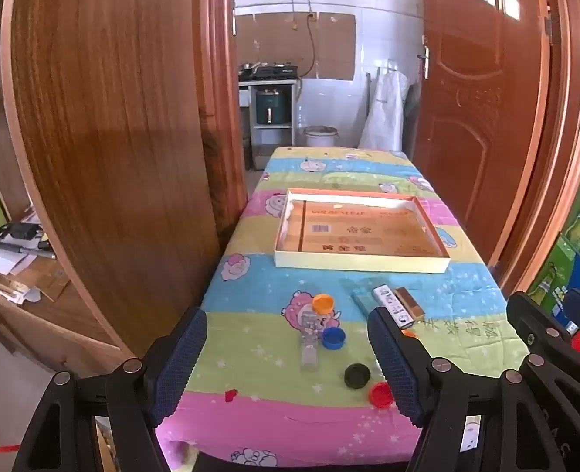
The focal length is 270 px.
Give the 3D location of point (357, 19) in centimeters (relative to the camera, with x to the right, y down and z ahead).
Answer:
(59.5, -192.7, 176.0)

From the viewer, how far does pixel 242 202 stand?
0.62 m

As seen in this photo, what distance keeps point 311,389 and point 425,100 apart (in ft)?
4.65

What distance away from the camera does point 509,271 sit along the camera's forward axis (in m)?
0.68

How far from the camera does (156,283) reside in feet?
0.90

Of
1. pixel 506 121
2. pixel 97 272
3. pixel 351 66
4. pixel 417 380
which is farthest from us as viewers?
pixel 351 66

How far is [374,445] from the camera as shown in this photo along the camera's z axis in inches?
8.14

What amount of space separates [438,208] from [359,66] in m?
2.06

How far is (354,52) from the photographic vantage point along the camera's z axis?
76.76 inches

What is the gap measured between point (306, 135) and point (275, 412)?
2.07 meters

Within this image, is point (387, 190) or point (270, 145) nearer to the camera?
point (387, 190)

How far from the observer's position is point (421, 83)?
3.750ft

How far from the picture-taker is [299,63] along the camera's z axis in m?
2.04

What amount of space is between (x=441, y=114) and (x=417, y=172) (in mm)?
512

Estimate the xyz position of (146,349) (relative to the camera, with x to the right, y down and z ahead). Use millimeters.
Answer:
(-156, 122, 242)

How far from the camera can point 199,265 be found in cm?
40.7

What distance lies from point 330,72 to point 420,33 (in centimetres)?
100.6

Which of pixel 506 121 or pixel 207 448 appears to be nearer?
pixel 207 448

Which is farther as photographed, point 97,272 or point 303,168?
point 303,168

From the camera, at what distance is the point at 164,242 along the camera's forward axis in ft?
0.97

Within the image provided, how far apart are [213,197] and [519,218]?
0.90 meters

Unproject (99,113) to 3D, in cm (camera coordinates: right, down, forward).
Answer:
(-15.4, -9.9, 15.9)

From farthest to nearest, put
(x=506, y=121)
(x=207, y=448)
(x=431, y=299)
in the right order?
(x=506, y=121) → (x=431, y=299) → (x=207, y=448)
